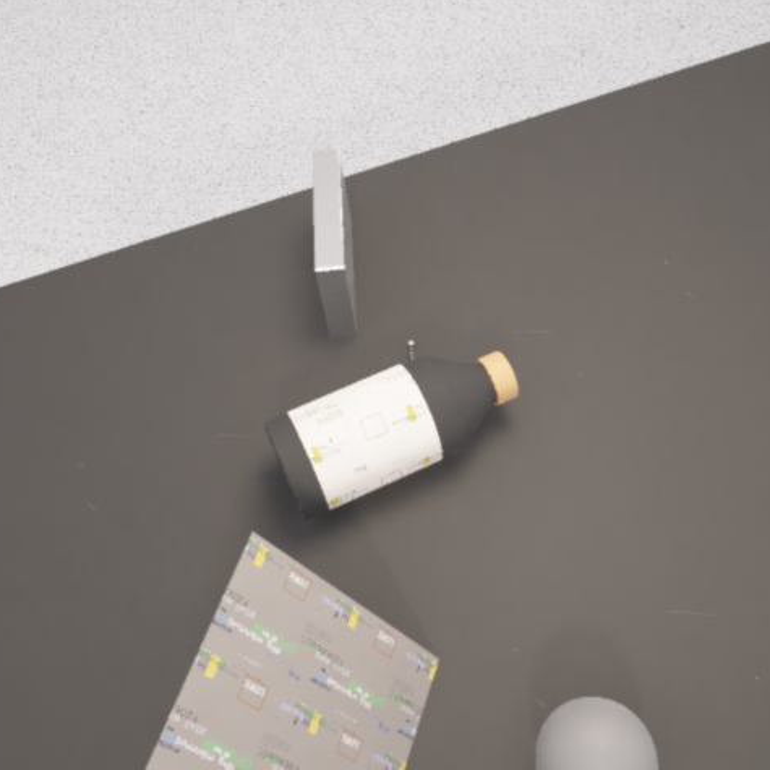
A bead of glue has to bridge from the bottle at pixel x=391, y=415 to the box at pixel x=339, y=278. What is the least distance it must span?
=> 59 millimeters
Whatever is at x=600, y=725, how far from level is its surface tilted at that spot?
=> 22°
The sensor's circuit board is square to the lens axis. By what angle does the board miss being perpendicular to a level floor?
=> 57°
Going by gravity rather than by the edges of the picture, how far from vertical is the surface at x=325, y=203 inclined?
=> 90°
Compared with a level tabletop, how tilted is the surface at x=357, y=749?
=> 53°
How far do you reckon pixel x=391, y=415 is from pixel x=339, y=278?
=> 102 millimeters
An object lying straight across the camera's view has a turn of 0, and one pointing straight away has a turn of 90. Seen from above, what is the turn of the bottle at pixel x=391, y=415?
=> 24°
